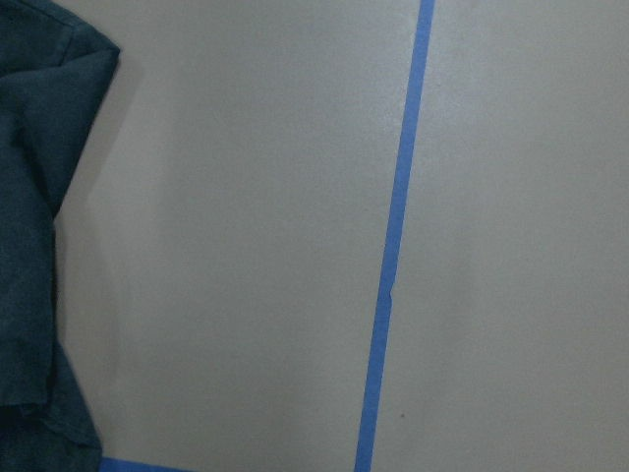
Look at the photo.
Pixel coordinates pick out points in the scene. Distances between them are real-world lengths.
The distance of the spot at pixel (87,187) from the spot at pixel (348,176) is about 17.7 cm.
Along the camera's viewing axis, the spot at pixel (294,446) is 28.4 cm out.
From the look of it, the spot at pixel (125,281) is 29.9 cm from the camera.
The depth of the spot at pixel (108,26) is 32.5 cm.
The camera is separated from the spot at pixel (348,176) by 30.8 cm.
